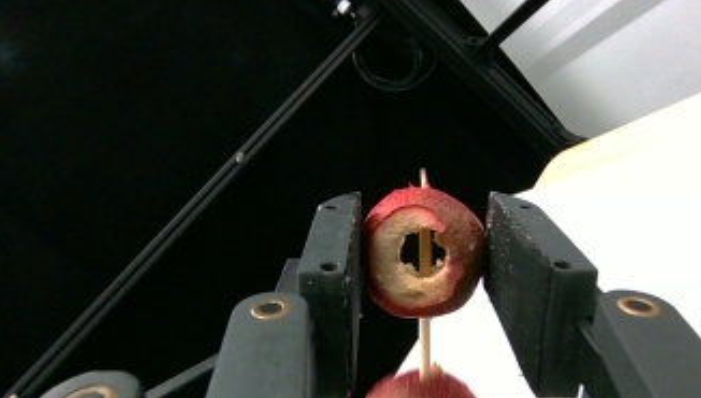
How far away from the viewer does point [65, 261] sit? No need to be exact. 115cm
Please report the distance between the lens and point [540, 72]. No need to be exact. 166cm
How much distance separates the camera from point [7, 377]? No need to be exact. 109cm
Range to point [216, 166]? No need to be exact. 127cm
From this vantage point, how far off is point [332, 97]? No need to be exact. 139cm
What depth would a depth sensor at the camera report for point [61, 130]? No need to be exact. 118cm
